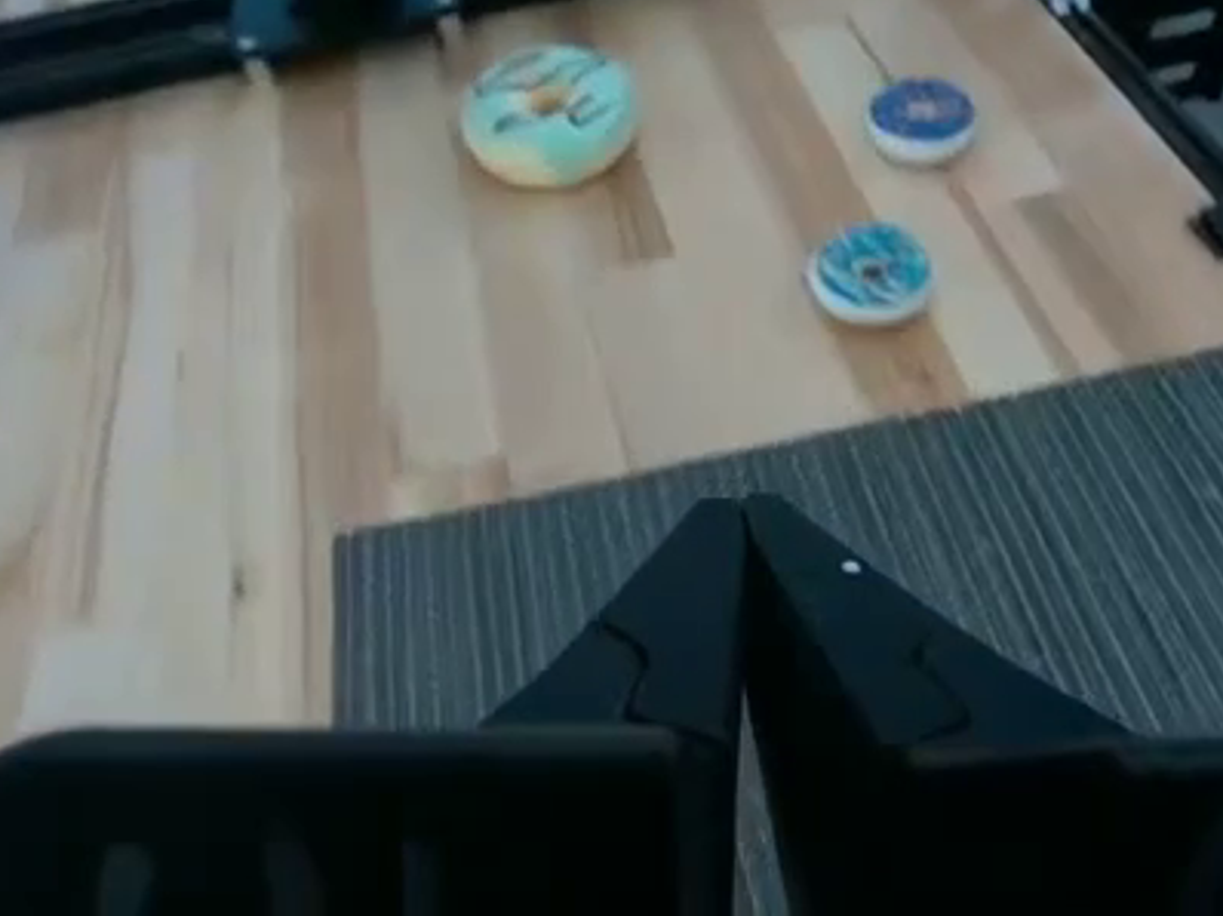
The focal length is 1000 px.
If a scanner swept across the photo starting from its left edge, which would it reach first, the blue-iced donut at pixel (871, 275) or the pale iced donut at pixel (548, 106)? the pale iced donut
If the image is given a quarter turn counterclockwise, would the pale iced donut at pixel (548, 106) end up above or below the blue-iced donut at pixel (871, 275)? below
